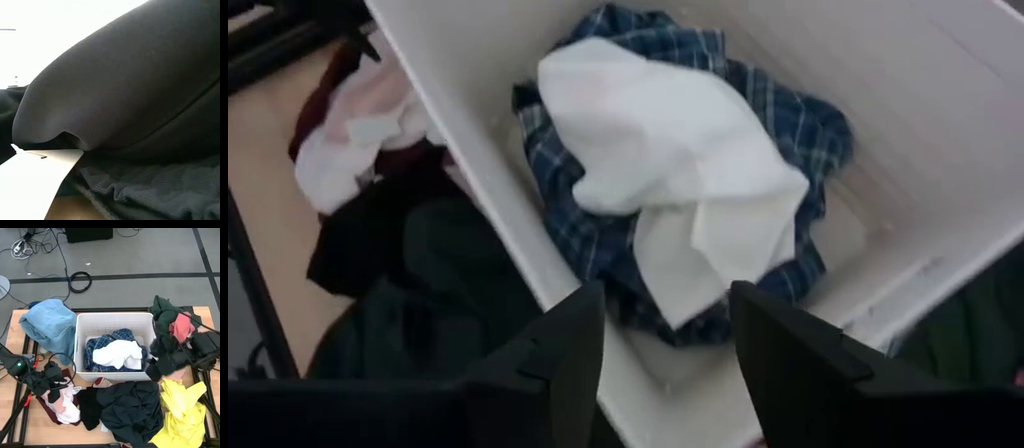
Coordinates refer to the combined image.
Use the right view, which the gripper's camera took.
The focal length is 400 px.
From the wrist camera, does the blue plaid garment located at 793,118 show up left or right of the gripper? For the blue plaid garment located at 793,118, it's right.
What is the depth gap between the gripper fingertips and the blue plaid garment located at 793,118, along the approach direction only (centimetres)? Still 25.9 centimetres.
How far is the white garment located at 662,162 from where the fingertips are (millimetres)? 196 millimetres.
